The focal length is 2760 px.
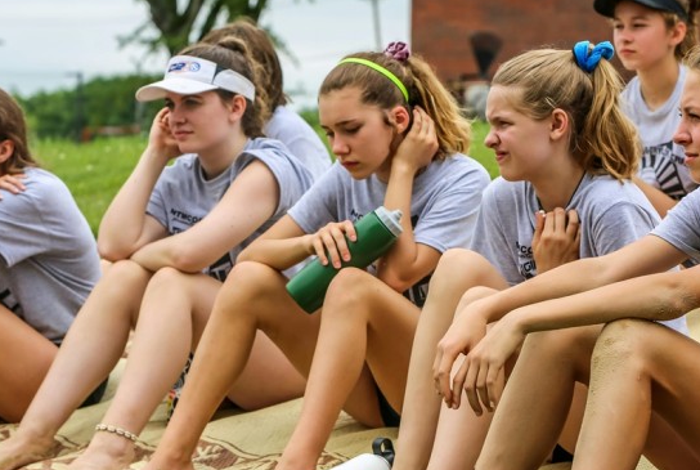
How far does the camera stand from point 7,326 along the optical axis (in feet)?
32.0

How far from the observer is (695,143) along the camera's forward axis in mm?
6089

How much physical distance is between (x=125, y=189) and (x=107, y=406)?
948mm

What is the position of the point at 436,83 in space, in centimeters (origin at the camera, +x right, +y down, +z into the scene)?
(27, -47, 860)

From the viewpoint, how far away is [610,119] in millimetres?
7331

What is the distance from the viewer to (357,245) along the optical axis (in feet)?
25.7

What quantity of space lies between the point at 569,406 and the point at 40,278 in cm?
431

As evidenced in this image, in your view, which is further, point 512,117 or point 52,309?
point 52,309

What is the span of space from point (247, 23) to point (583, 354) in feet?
16.6

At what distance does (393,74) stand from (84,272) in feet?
7.66

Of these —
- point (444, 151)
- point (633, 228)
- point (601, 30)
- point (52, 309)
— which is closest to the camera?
point (633, 228)

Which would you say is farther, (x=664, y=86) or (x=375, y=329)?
(x=664, y=86)

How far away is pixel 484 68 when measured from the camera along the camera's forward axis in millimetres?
32353

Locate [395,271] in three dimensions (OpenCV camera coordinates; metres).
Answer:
(0.13, 0.10, 8.00)

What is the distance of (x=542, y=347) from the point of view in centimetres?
601

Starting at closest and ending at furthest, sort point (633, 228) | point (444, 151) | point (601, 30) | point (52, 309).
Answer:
point (633, 228) < point (444, 151) < point (52, 309) < point (601, 30)

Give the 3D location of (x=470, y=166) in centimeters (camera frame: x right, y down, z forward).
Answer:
(37, -21, 847)

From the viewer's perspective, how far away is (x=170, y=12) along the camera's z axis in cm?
5321

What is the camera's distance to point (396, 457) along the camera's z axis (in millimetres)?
7226

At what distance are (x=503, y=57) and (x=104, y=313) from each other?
2595cm

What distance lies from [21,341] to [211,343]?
1.76m

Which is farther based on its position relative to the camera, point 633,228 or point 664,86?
point 664,86

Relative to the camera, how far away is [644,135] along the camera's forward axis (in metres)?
10.5
